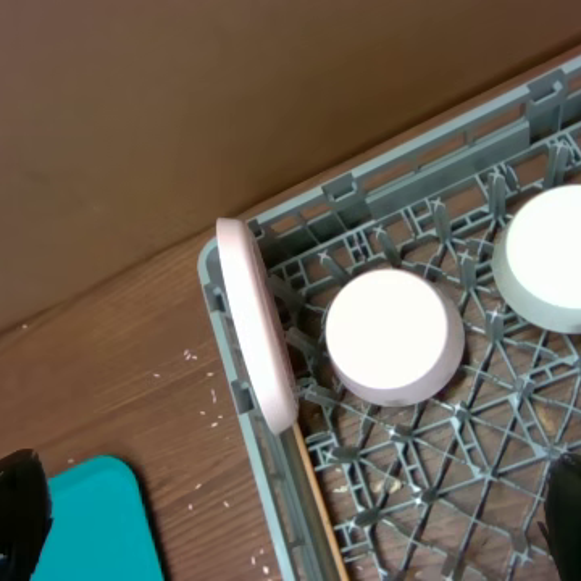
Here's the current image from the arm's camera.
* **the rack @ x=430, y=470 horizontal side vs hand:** right
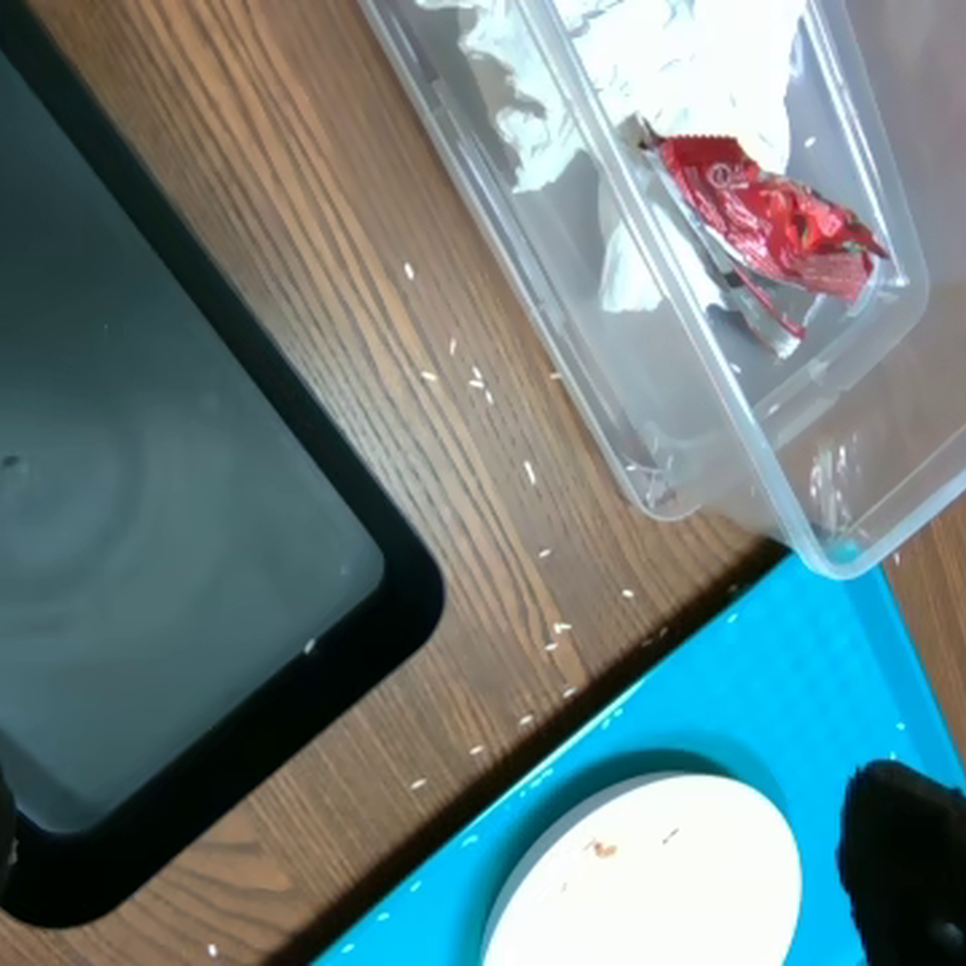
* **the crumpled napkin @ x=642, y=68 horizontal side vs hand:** right
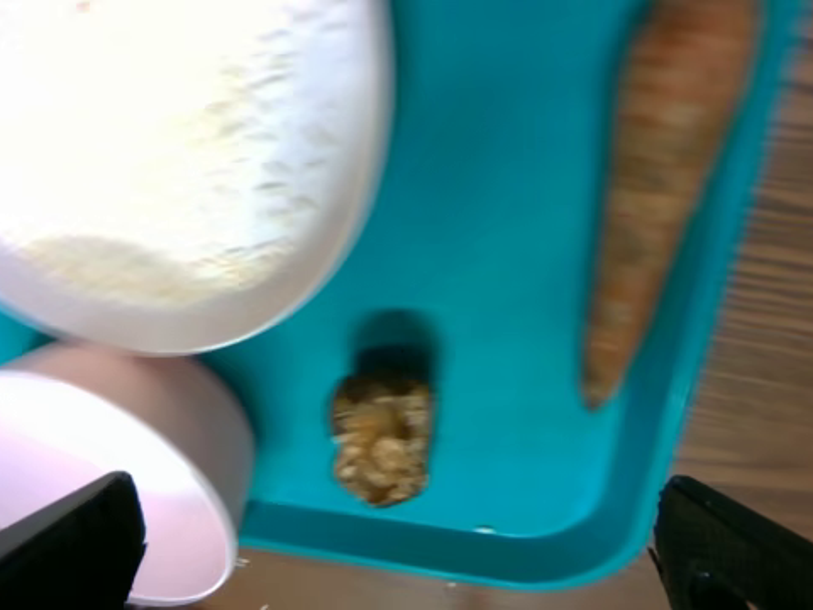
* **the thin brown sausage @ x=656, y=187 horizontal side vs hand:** right
